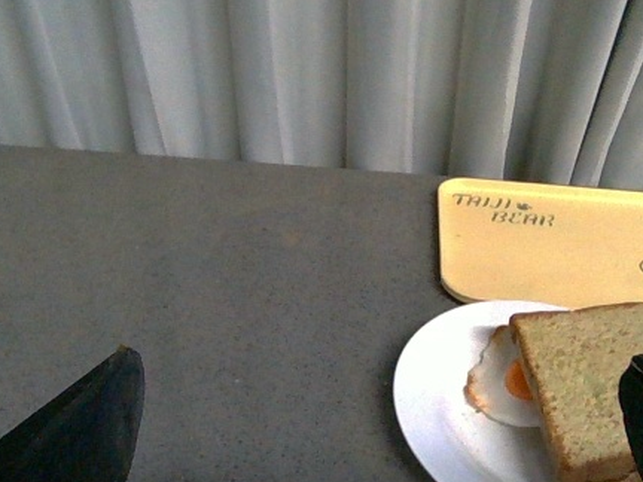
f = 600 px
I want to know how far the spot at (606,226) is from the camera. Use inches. 23.8 inches
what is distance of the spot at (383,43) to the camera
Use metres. 0.628 metres
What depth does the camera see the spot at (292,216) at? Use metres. 0.635 metres
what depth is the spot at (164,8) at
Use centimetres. 64.8 centimetres
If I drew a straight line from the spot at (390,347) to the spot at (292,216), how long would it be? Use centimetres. 22.7 centimetres
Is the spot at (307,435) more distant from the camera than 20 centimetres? Yes
